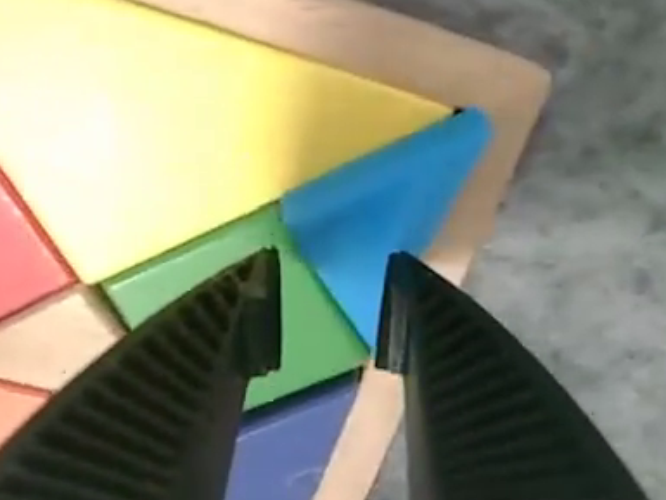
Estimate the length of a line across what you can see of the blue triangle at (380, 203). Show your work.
True size ~ 2.0 cm
Edges: (328, 173), (435, 234)
Size in the image = sqrt((435 - 328)**2 + (234 - 173)**2) = 123 px
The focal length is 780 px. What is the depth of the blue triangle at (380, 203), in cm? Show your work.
Distance from the camera = focal length * true size / size in the image = 780 * 2.0 / 123 = 12.7 cm
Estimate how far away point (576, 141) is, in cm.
13.2
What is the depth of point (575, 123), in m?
0.131
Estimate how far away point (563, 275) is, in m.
0.143
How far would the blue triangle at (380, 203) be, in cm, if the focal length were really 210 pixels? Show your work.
Distance from the camera = focal length * true size / size in the image = 210 * 2.0 / 123 = 3.4 cm
